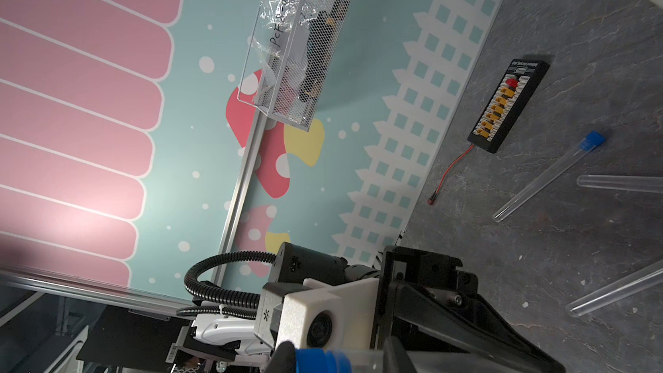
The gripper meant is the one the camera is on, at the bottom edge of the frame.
**Question:** Project the fingertip-to-test tube at pixel x=594, y=138 vector onto the approach axis: how long is it?
**Answer:** Approximately 26.0 cm.

**Question:** In which direction and by how much should the end effector translate sideways to align with the test tube at pixel x=594, y=138?
**Answer:** 30.4 cm to the right.

